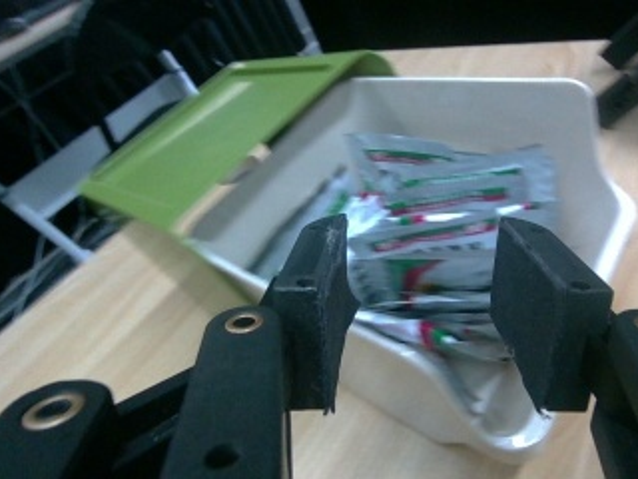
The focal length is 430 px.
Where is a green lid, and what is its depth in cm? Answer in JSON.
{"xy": [230, 124], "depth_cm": 24.2}
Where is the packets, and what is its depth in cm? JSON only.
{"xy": [439, 214], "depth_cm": 20.4}
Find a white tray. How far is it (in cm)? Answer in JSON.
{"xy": [599, 214], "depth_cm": 21.0}
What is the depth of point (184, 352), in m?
0.312
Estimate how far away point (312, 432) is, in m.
0.236
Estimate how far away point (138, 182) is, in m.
0.234
